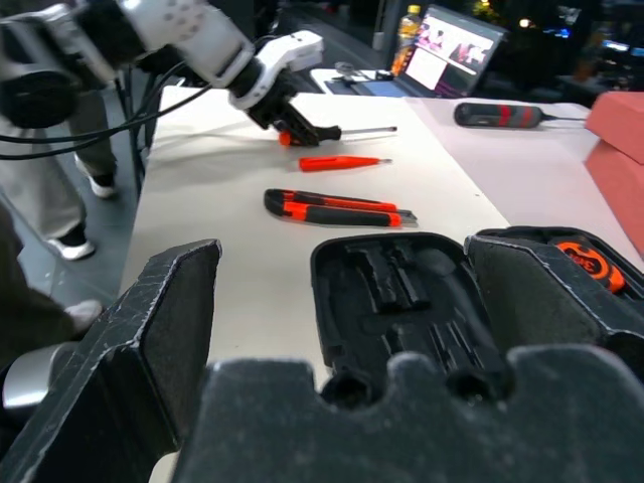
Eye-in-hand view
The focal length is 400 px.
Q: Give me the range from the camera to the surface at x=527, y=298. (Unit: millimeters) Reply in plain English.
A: It's about 76 mm away.
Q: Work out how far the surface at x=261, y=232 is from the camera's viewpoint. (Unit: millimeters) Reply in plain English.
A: The surface at x=261, y=232 sits about 362 mm away.
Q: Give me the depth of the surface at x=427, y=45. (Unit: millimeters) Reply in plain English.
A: It's 949 mm away.
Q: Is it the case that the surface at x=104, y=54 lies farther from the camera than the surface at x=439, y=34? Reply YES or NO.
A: NO
